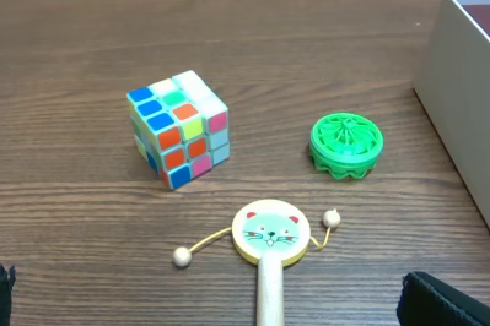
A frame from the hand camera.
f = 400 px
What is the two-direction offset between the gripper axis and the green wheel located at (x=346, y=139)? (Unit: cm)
Aligning the claw with the green wheel located at (x=346, y=139) in the tool frame takes 10.3 cm right and 5.4 cm down.
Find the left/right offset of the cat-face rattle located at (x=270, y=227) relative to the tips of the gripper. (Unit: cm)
The left-right offset of the cat-face rattle located at (x=270, y=227) with respect to the end effector is 4.1 cm right.
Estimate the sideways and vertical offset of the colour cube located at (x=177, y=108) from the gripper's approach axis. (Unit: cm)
The alignment correction needed for the colour cube located at (x=177, y=108) in the gripper's own frame is 2.1 cm left and 2.8 cm down.
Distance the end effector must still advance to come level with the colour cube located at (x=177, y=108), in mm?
Depth-wise, along the approach, the colour cube located at (x=177, y=108) lies in front of the fingers by 192 mm.
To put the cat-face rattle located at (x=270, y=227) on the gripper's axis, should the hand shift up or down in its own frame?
In the gripper's own frame, pointing straight at the cat-face rattle located at (x=270, y=227) requires the gripper to move down.
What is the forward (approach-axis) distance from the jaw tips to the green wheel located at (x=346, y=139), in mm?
The forward distance from the fingertips along the approach axis to the green wheel located at (x=346, y=139) is 196 mm.
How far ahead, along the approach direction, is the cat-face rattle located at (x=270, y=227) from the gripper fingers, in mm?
The forward distance from the fingertips along the approach axis to the cat-face rattle located at (x=270, y=227) is 139 mm.
